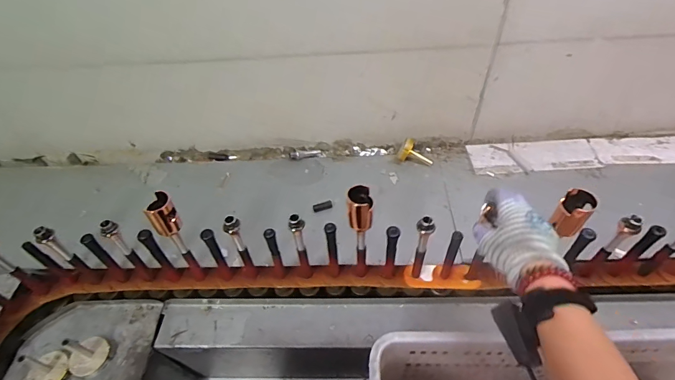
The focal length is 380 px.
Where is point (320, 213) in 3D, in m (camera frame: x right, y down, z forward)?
(-0.039, 0.055, 0.891)

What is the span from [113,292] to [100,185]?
1.225ft

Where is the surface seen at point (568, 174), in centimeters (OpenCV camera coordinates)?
(55.7, -3.7, 91.2)

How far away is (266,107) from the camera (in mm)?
954

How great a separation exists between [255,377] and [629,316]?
0.745 meters

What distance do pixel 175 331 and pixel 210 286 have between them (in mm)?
99

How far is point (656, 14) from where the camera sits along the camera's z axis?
0.727 meters

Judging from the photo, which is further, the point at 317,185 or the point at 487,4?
the point at 317,185

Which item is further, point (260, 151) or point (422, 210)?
point (260, 151)

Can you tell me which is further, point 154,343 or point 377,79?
point 377,79

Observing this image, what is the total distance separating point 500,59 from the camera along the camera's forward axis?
0.807 m

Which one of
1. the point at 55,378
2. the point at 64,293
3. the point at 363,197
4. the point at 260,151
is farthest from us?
the point at 260,151

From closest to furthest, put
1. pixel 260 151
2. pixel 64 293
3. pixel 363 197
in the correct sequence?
pixel 363 197, pixel 64 293, pixel 260 151

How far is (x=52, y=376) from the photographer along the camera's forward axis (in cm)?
68.0

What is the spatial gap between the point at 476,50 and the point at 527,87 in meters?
0.176

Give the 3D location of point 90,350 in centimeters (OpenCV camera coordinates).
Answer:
(-44.8, 29.1, 68.7)

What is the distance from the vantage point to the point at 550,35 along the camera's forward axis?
2.501 ft

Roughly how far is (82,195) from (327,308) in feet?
2.390

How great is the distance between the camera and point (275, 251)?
68.3 centimetres

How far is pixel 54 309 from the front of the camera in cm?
77.7

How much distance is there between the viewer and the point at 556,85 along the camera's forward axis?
864 millimetres

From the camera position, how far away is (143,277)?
0.788 m

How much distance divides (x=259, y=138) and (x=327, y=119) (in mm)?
192
